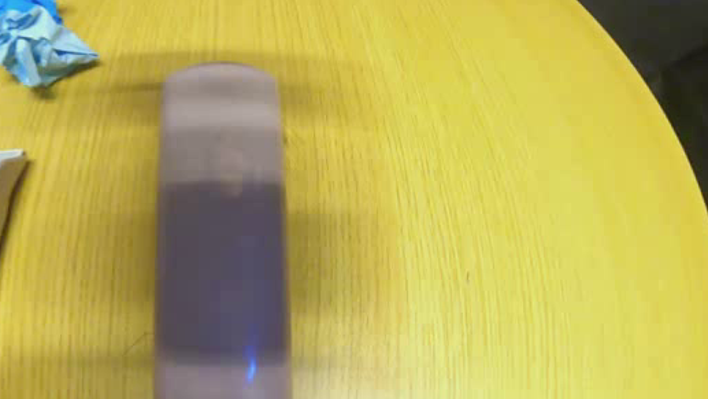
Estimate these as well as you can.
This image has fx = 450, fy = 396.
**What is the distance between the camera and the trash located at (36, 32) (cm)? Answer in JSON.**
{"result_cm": 16.7}

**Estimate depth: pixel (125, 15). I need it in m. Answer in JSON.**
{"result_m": 0.217}

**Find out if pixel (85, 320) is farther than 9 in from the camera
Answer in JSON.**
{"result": false}

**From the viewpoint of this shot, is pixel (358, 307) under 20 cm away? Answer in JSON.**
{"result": true}

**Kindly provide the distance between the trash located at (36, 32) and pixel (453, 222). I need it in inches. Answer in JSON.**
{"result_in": 8.9}

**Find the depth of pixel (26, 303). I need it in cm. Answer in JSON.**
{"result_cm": 13.0}

